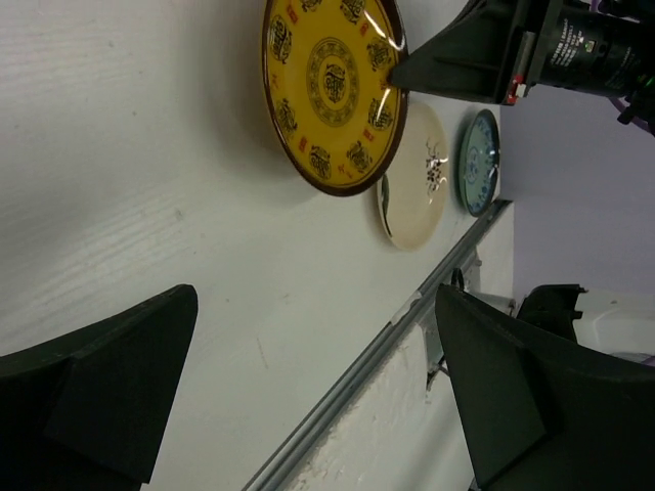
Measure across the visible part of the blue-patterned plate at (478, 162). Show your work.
Physical size: about 14.8 cm
Edges: (478, 112), (478, 215)
Size in pixels = 215 - 112 = 103 px
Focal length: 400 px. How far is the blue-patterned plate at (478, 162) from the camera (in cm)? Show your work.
Distance from the camera = focal length * physical size / size in pixels = 400 * 14.8 / 103 = 57.5 cm
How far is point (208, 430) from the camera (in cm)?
26.1
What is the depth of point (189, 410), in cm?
24.7
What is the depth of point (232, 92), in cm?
23.9
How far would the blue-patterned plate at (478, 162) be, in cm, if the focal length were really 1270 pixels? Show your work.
Distance from the camera = focal length * physical size / size in pixels = 1270 * 14.8 / 103 = 182.5 cm
